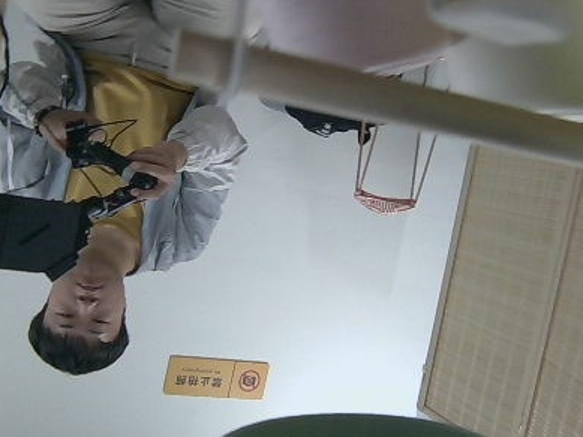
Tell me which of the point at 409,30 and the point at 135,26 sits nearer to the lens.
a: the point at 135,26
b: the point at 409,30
b
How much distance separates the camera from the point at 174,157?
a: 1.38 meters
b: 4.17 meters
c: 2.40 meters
a
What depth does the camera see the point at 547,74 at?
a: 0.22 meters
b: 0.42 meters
a
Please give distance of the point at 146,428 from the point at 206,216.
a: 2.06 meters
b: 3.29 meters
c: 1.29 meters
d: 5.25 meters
c
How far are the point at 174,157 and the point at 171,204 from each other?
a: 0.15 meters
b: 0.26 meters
b
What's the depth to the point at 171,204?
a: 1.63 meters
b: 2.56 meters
a
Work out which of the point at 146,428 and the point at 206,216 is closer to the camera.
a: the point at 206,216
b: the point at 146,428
a
